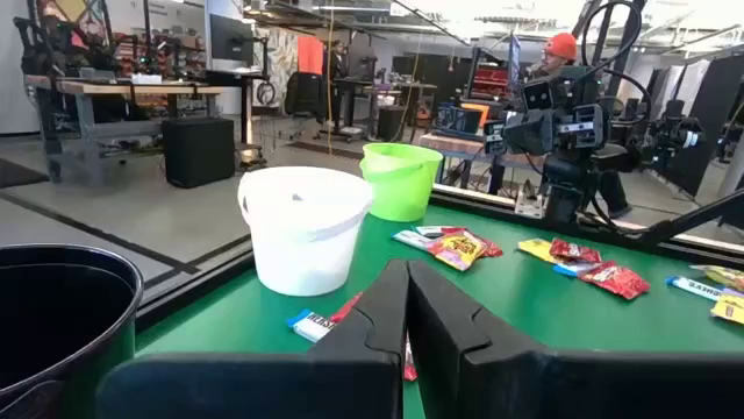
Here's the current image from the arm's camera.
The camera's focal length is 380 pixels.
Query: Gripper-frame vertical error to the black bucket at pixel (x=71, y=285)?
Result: Down: 0.074 m.
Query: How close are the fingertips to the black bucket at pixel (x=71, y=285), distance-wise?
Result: 0.254 m.
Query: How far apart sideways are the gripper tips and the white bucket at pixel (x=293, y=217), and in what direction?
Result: Left: 0.091 m.
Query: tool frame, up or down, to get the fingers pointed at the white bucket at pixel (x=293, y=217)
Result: Down.
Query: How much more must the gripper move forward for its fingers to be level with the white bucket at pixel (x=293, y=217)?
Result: 0.252 m.
